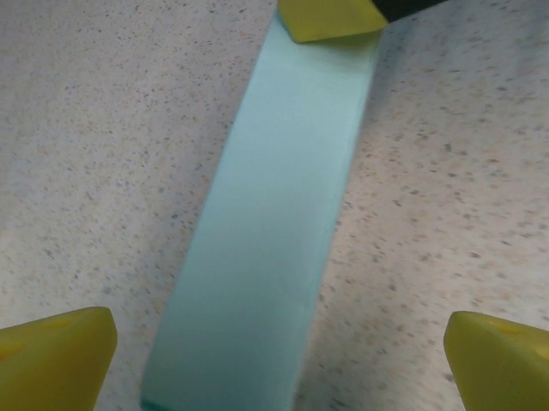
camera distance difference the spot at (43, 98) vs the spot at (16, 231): 5.3 cm
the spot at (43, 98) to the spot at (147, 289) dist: 25.3 cm
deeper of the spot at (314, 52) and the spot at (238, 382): The spot at (314, 52)
